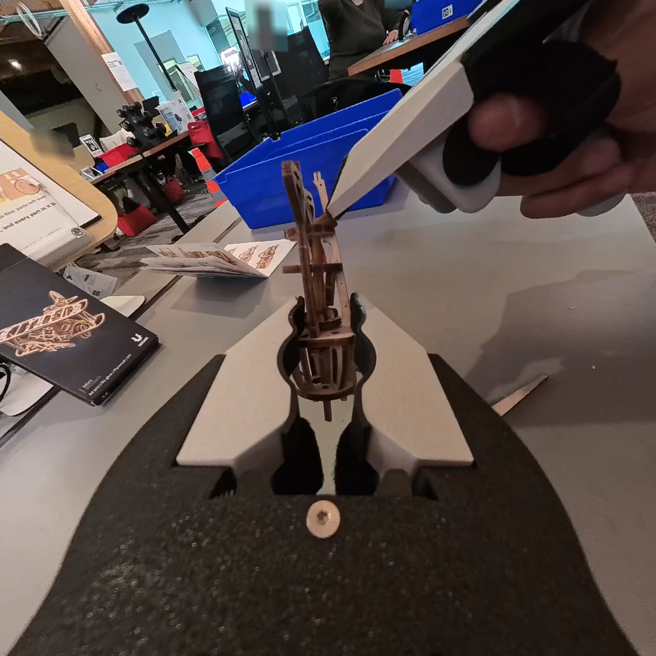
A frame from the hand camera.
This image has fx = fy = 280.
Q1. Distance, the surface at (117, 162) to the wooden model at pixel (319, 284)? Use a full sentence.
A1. Taking depth into account, the surface at (117, 162) and the wooden model at pixel (319, 284) are 324.2 cm apart.

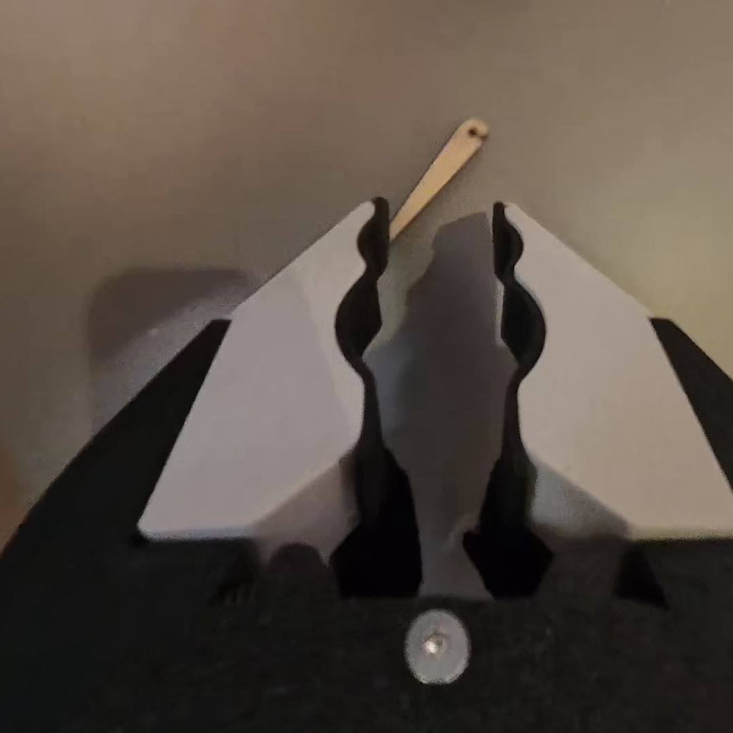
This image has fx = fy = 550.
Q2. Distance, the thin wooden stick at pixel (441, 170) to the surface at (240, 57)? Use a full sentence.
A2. Taking depth into account, the thin wooden stick at pixel (441, 170) and the surface at (240, 57) are 7.0 cm apart.

